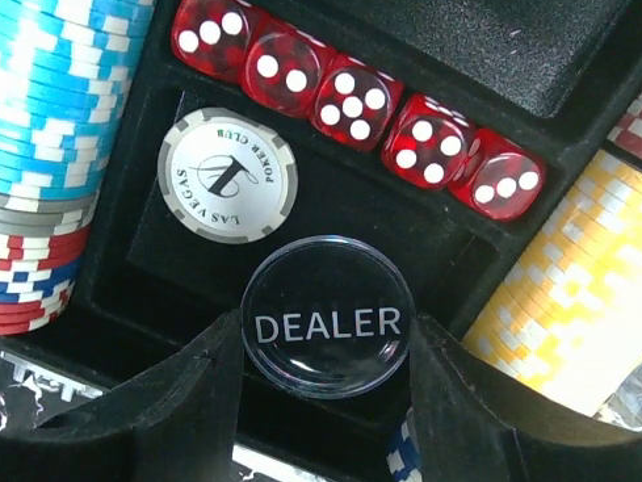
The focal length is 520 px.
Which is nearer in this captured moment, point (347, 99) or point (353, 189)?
point (347, 99)

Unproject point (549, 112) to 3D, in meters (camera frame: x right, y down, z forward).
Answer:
(0.060, -0.034, 0.133)

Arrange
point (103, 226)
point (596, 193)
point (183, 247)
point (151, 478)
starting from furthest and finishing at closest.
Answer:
point (183, 247) → point (103, 226) → point (596, 193) → point (151, 478)

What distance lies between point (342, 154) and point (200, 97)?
1.65 inches

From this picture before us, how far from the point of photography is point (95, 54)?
10.7 centimetres

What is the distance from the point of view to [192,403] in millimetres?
85

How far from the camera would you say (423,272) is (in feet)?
0.51

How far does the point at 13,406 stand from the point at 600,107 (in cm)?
22.8

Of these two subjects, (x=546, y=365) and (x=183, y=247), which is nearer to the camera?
(x=546, y=365)

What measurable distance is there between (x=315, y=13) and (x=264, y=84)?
2.0 centimetres

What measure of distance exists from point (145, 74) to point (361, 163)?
5.5 centimetres

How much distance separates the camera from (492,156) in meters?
0.12

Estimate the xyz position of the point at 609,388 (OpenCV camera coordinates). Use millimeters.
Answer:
(71, 36, 123)

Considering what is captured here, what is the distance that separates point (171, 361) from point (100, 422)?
1.23 inches

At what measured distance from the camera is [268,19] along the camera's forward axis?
11.7cm

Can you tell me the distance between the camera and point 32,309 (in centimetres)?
13.4

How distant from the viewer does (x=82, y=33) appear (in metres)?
0.10

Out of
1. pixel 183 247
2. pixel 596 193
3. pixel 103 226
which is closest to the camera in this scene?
pixel 596 193

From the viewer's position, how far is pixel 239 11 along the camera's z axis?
11.4cm

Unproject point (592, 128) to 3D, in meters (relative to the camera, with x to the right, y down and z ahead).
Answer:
(0.063, -0.026, 0.118)

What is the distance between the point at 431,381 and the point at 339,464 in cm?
5.9

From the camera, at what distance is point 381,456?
15.5 centimetres

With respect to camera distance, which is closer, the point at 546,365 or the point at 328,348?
the point at 546,365
